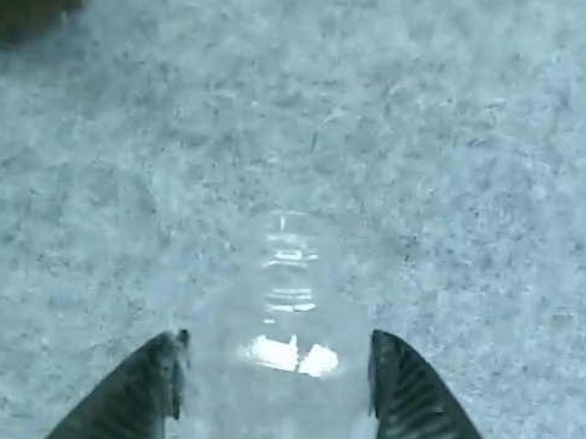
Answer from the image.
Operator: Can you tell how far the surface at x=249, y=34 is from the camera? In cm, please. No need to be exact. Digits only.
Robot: 19
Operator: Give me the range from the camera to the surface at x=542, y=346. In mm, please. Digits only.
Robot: 201
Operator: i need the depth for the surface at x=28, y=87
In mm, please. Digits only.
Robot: 182
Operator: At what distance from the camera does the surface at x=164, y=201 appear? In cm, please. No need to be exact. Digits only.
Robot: 19
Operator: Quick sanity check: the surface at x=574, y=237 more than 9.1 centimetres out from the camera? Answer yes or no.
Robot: Yes.
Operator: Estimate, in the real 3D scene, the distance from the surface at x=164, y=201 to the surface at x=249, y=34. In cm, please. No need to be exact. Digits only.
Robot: 6
